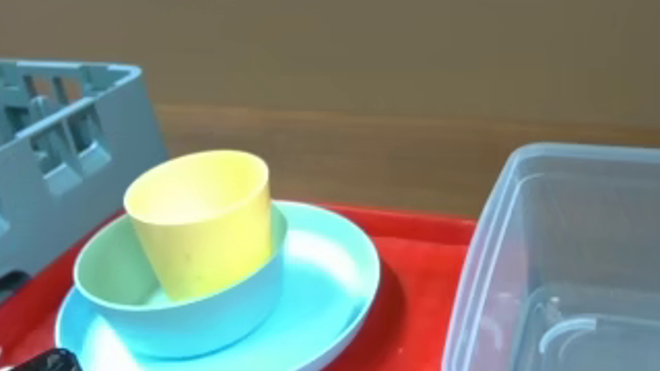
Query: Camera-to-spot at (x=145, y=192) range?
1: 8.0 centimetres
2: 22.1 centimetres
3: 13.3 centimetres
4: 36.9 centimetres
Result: 4
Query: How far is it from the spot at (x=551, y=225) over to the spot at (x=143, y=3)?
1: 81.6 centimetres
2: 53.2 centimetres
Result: 2
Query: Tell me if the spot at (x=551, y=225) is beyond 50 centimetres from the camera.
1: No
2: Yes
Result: 1
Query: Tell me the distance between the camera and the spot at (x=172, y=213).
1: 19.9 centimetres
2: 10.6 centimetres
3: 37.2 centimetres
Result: 3
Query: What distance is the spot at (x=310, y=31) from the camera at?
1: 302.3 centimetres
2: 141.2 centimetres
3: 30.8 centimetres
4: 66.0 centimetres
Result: 4
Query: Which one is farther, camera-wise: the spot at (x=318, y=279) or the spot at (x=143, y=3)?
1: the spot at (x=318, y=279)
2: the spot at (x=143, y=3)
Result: 2
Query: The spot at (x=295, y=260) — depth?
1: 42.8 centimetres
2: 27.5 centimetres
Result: 1
